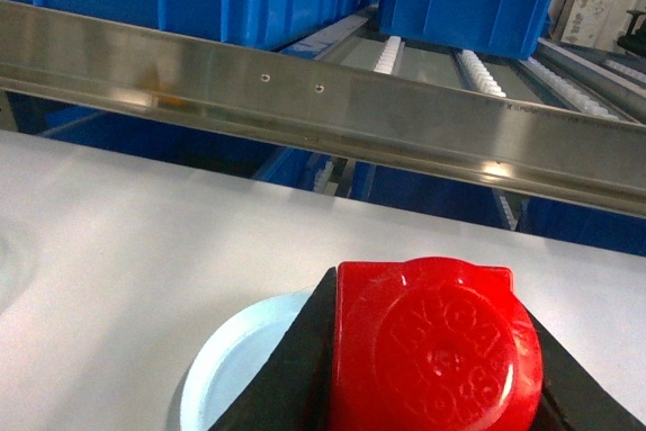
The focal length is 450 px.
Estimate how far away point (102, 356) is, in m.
0.351
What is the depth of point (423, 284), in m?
0.072
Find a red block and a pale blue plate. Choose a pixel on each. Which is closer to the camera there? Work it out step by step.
Red block: pixel (433, 359), depth ≈ 6.4 cm
Pale blue plate: pixel (238, 365), depth ≈ 35.6 cm
Comparison: 6.4 < 35.6
Closer: red block
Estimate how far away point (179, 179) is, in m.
0.548
